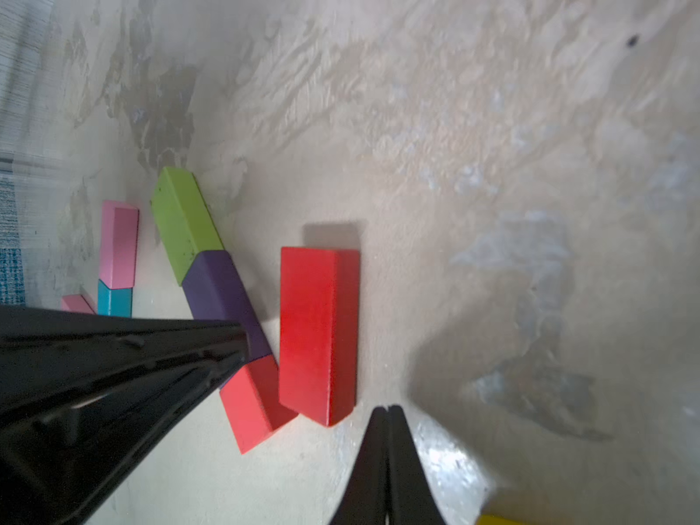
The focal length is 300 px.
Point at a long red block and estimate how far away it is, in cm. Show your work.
Pixel: (320, 274)
Endpoints: (316, 421), (320, 249)
Size in the image = sqrt((320 - 316)^2 + (421 - 249)^2) = 172 px
True size ≈ 6.0 cm
Distance = focal length * true size / size in the image = 300 * 6.0 / 172 = 10.5 cm
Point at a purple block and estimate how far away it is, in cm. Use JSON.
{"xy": [213, 287], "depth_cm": 14.6}
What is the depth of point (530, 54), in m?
0.081
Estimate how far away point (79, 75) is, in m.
0.301
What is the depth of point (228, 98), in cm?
15.9
